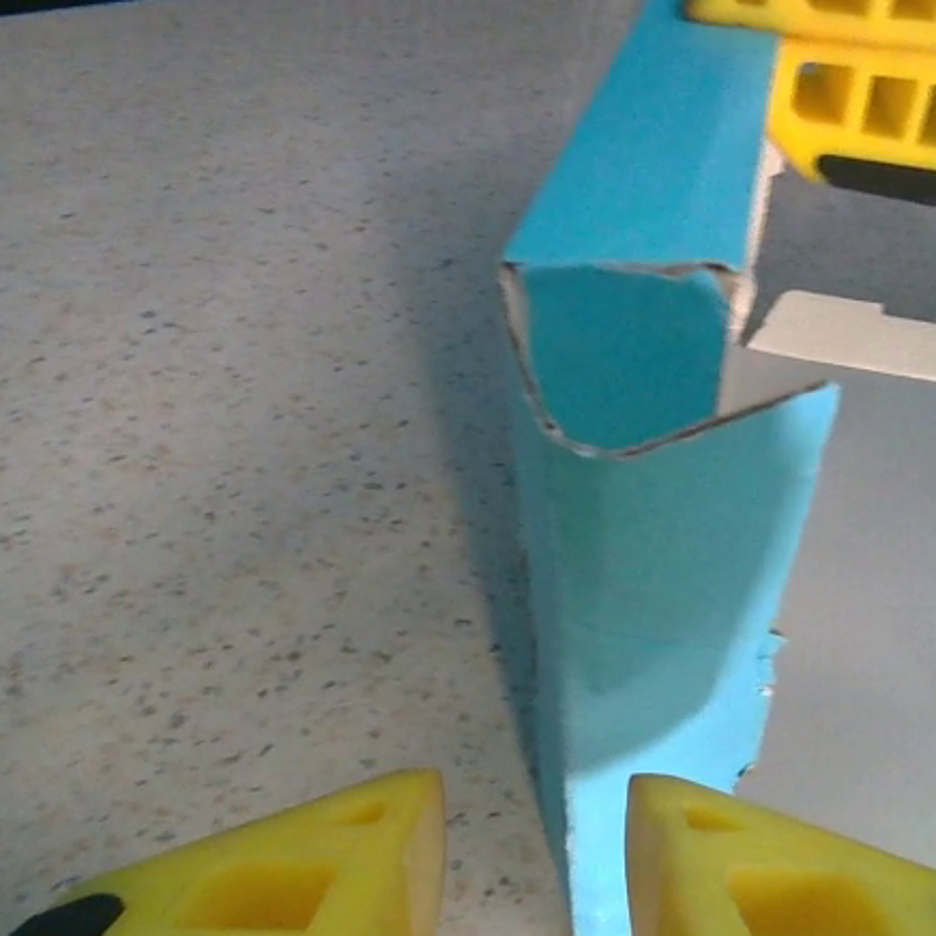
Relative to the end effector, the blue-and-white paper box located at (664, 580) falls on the right.
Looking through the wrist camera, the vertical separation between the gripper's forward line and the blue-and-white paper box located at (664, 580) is 2.6 cm up.
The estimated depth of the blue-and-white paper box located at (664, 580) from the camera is 8.9 cm.
